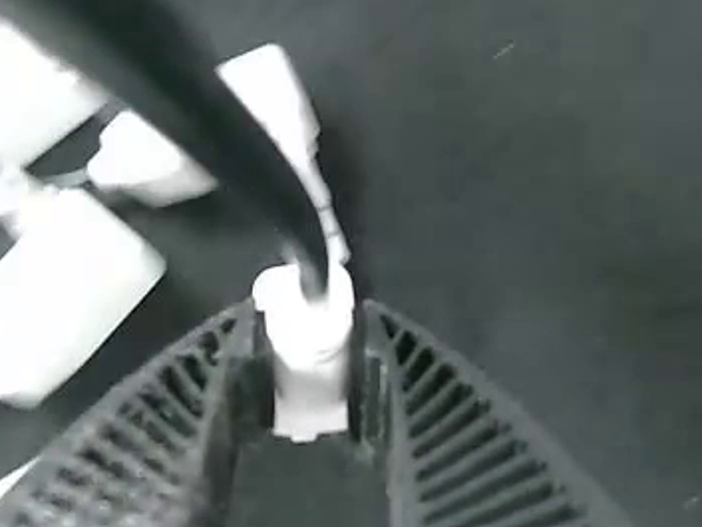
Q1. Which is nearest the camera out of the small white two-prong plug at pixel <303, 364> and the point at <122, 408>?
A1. the point at <122, 408>

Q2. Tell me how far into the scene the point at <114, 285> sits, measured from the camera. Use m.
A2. 0.222 m

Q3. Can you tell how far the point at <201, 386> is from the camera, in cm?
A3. 11.5 cm

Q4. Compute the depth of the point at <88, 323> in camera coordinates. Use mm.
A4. 222 mm

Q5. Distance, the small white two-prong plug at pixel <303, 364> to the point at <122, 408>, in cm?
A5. 2.9 cm

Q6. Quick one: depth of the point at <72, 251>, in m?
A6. 0.222 m

